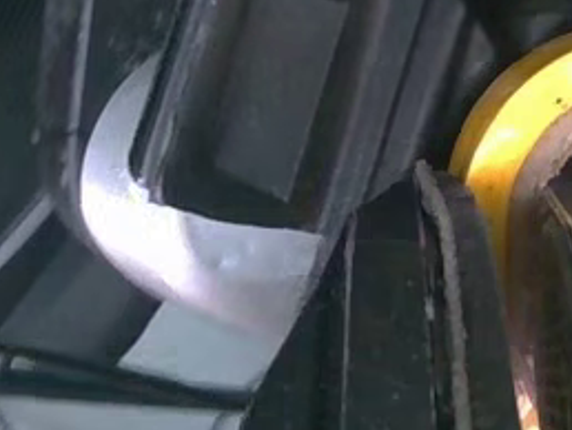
[INFO] farther target (the spot at (340, 158), the spot at (382, 220)): The spot at (340, 158)
[INFO] camera-to-spot at (533, 111) distance: 87 millimeters
[INFO] depth of the spot at (298, 127): 102 millimeters
[INFO] the spot at (118, 247) depth estimate: 288 millimeters
[INFO] true distance the spot at (298, 127) to the spot at (118, 247): 194 millimeters
